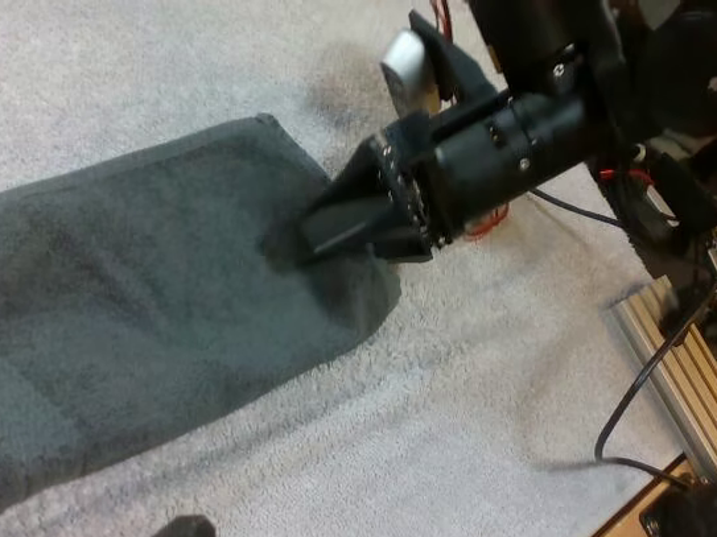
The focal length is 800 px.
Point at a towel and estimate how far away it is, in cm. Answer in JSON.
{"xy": [145, 318], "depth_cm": 40.8}
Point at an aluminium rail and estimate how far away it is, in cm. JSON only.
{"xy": [685, 383], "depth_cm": 63.6}
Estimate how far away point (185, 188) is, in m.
0.455
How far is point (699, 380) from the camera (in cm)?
64.9
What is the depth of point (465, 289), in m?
0.557
